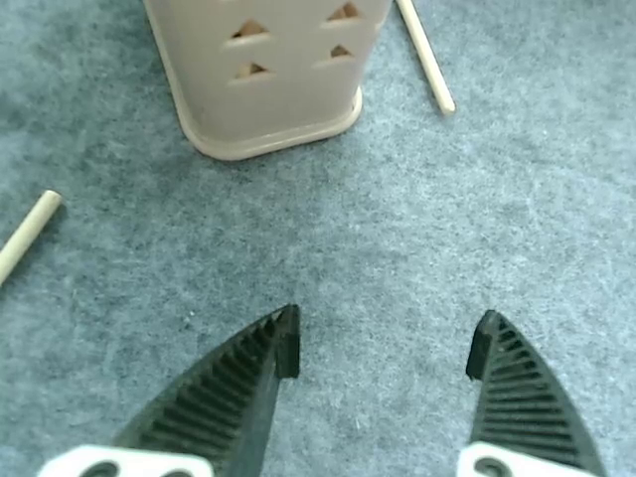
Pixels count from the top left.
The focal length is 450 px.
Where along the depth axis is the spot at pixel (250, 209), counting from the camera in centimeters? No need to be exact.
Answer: 17 cm, roughly.
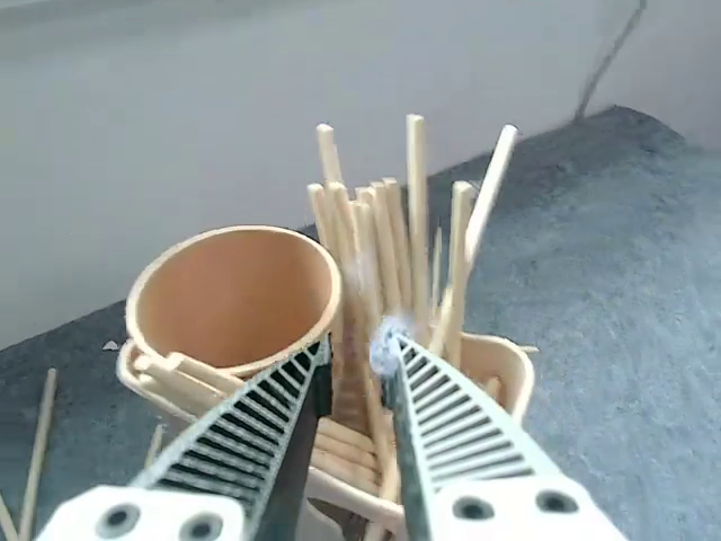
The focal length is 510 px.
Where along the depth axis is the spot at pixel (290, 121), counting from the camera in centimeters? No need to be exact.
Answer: 43 cm, roughly.
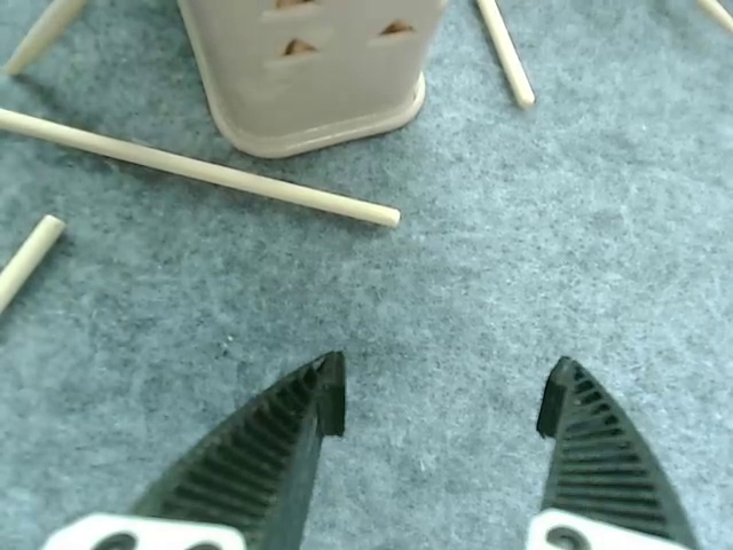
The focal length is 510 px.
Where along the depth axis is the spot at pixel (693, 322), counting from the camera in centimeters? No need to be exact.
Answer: 18 cm, roughly.
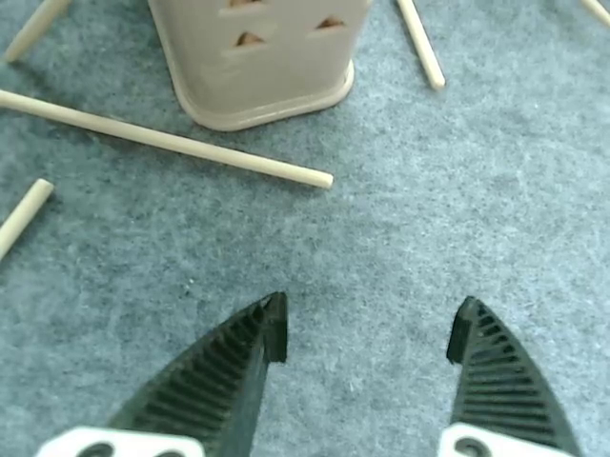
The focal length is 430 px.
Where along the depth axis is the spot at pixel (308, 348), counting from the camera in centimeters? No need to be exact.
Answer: 15 cm, roughly.
